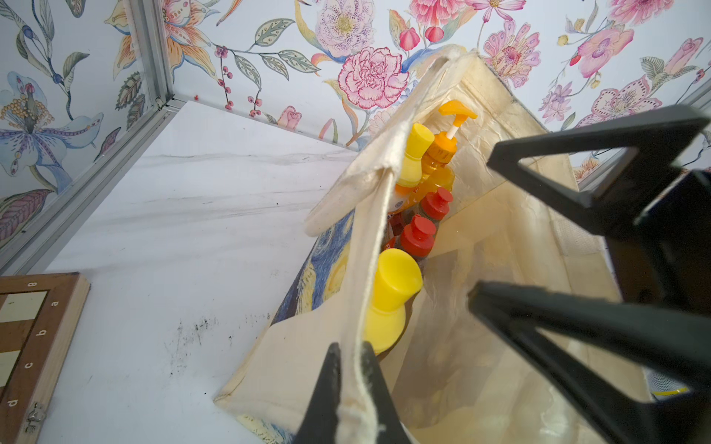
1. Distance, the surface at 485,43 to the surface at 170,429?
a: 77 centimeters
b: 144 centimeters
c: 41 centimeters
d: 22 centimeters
a
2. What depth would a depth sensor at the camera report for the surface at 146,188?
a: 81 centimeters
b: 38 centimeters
b
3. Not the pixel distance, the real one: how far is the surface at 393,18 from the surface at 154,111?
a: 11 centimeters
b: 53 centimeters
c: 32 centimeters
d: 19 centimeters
b
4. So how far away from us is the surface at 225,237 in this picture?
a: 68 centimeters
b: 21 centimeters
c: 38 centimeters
c
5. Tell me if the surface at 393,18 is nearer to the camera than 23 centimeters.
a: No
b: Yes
a
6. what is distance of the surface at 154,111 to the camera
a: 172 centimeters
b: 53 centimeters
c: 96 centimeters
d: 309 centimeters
b
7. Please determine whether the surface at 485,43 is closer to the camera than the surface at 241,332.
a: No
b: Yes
a
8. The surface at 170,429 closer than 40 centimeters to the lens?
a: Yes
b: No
a
